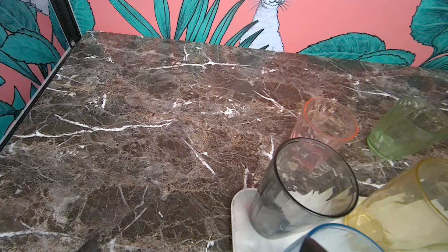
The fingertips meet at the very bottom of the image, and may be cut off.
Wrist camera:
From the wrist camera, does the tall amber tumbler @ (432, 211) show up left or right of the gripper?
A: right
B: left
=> A
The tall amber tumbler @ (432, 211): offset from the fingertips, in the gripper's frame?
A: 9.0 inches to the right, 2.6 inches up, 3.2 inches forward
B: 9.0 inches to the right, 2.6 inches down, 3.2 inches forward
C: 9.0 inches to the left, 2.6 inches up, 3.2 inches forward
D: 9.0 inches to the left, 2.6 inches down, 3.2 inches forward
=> B
